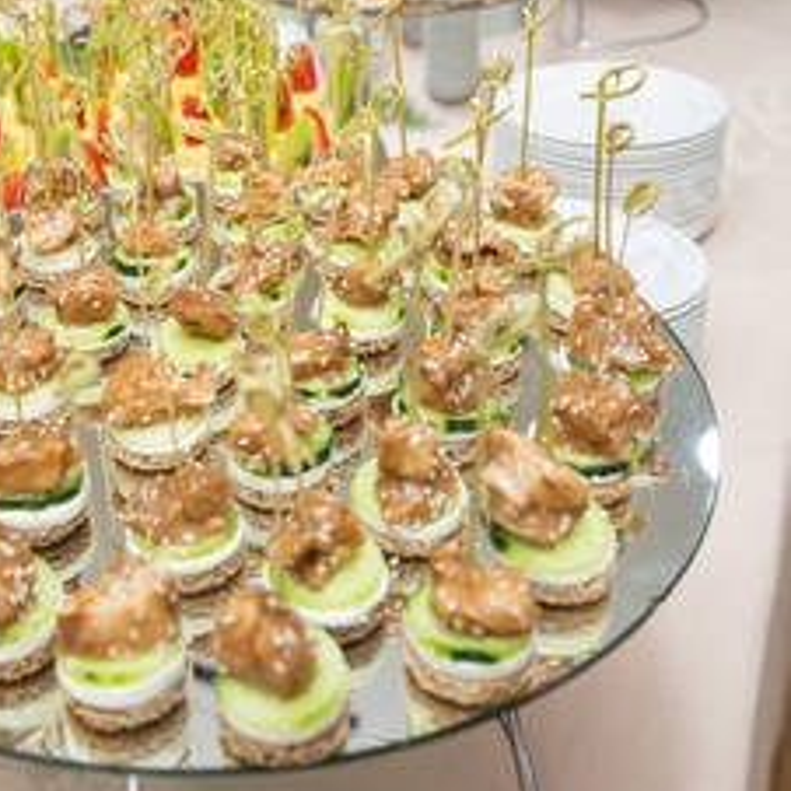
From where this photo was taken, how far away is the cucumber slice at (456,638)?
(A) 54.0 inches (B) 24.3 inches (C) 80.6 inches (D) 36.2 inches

B

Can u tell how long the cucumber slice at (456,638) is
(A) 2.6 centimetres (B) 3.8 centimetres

B

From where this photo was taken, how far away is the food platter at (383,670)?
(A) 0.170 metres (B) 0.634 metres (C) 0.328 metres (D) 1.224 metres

B

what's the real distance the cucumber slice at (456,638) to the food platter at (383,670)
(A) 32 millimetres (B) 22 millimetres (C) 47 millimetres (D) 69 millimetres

A

